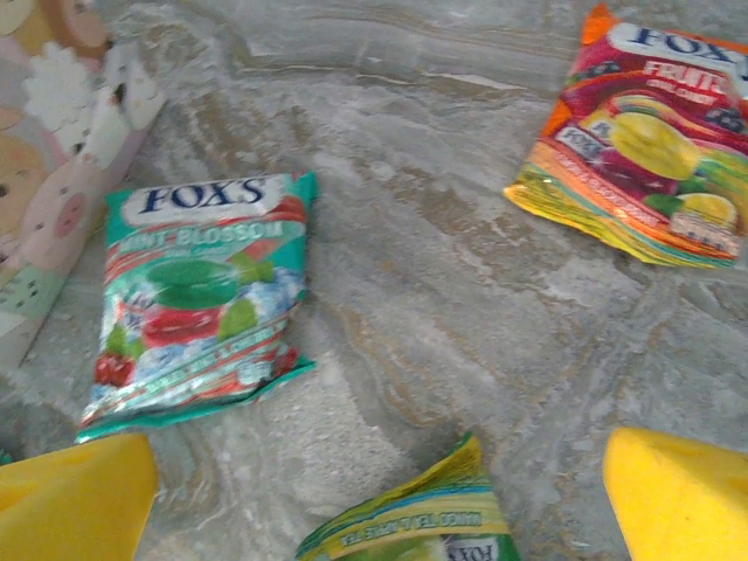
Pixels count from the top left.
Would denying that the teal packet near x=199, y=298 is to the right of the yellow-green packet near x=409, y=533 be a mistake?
No.
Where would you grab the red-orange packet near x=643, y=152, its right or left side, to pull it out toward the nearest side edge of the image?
Right.
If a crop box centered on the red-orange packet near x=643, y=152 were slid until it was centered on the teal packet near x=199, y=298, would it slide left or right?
Left.
